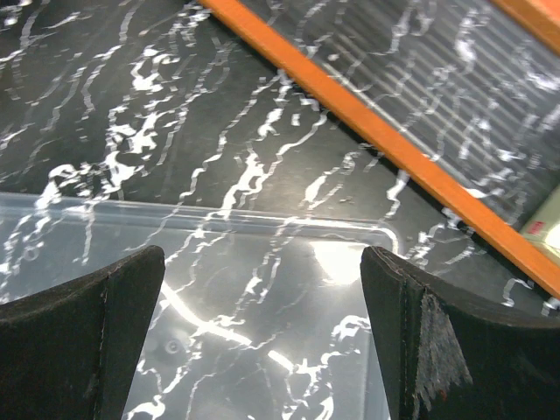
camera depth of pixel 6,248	302 mm.
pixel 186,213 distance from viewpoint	304 mm.
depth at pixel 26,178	305 mm.
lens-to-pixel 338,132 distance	309 mm.
